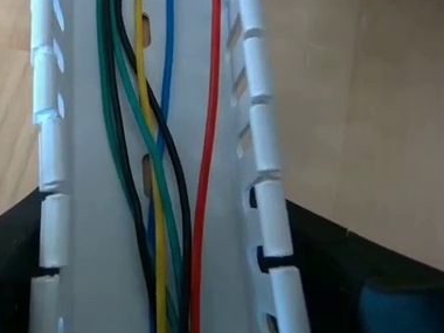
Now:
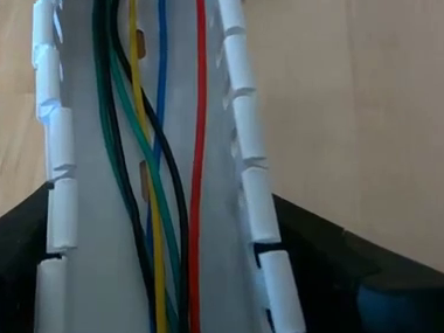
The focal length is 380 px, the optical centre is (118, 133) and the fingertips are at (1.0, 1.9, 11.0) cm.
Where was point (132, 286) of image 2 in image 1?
[133, 286]
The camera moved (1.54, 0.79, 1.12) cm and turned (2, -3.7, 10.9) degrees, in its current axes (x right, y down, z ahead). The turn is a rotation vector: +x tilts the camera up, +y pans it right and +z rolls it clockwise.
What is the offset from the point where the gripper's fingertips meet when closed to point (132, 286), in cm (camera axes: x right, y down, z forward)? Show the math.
Same point in image 1: (133, 286)
Lens distortion: small
With the camera's turn undone = (133, 286) rotated by (-2, 3.7, -10.9) degrees = (189, 295)
Parallax in x = 189 - 132 = 57 px
Pixels from centre = 189 - 118 = 71 px
Depth = (focal length * move right - pixels from centre * move ahead) / parallax = (380 * 1.54 - 71 * 1.12) / 57 = (585.2 - 79.52) / 57 = 505.68 / 57 = 8.9 cm
Right of the camera = (x - centre x) * depth / focal length = (132 - 118) * 8.9 / 380 = 0.3 cm
Down from the camera = (y - centre y) * depth / focal length = (286 - 133) * 8.9 / 380 = 3.6 cm
From the fingertips = (right, down, depth) - fingertips = (0.3, 3.6, 8.9) - (1.0, 1.9, 11.0) = (-0.7, 1.7, -2.1) cm
Between the fingers? maybe
